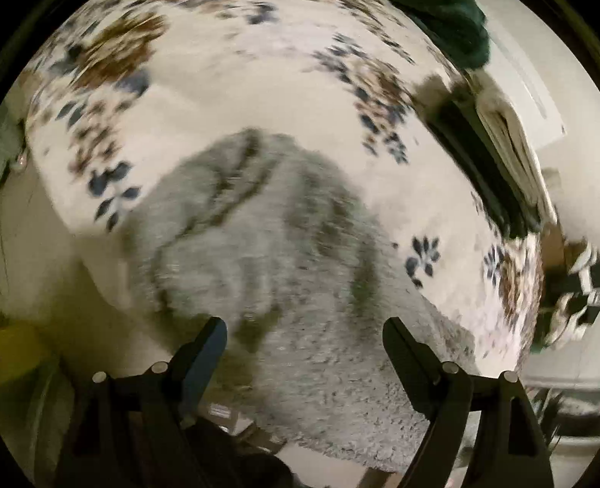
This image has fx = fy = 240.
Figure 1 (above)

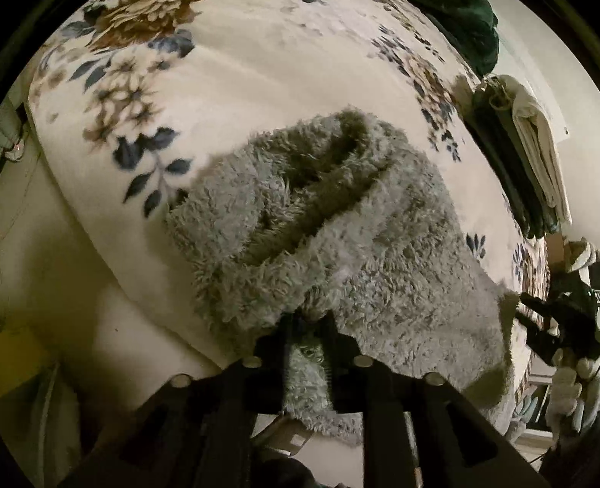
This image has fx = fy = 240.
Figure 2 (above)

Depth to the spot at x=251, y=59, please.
15.8 cm
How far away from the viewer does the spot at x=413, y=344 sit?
14.4 cm
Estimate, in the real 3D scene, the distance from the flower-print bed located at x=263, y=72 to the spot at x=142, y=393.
28.9 cm
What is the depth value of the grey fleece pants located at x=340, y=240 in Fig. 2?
11.4 cm
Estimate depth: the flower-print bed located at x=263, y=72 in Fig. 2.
16.1 cm
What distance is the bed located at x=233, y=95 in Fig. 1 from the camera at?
20.2 cm
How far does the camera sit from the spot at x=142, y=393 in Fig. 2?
12.1 cm
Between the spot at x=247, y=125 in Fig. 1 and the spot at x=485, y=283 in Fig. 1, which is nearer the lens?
The spot at x=247, y=125 in Fig. 1
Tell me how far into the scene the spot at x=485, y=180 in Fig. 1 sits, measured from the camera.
30.1 cm
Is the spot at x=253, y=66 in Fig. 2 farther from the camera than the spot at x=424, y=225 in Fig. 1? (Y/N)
N
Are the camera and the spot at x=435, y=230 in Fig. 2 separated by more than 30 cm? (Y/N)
N
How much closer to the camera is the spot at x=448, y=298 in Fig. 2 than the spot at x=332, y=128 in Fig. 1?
8.0 cm
